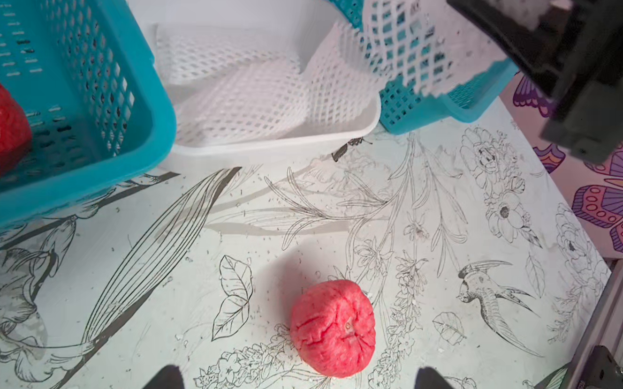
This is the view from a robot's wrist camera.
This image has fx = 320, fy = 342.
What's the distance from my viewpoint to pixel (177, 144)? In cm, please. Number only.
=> 22.3
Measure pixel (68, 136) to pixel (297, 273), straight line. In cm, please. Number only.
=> 22.2
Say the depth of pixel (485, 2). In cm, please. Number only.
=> 17.4
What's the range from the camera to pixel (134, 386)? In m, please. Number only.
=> 0.217
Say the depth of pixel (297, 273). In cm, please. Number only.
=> 30.1
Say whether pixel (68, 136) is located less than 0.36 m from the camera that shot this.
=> yes
